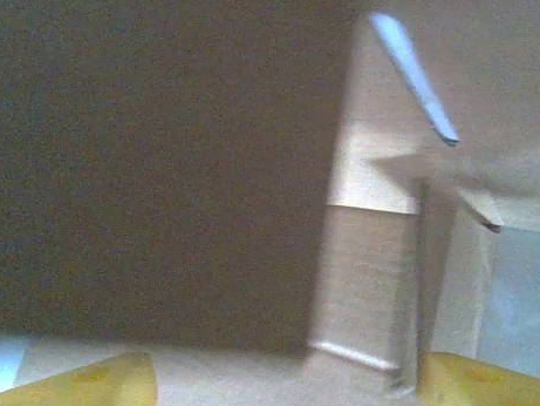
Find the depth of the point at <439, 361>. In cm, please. 8.3 cm.
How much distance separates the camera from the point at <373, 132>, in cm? Approximately 16.8 cm.
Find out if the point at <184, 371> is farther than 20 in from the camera No.
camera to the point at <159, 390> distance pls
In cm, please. Estimated at 19.1 cm.
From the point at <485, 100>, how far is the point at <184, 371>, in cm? 15.1 cm
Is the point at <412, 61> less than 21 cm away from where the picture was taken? Yes.
